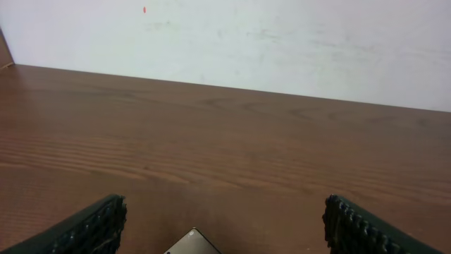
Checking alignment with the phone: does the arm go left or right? left
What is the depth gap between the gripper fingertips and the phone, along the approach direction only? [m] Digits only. 0.089
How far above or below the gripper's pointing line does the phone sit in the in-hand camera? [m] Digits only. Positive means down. 0.142
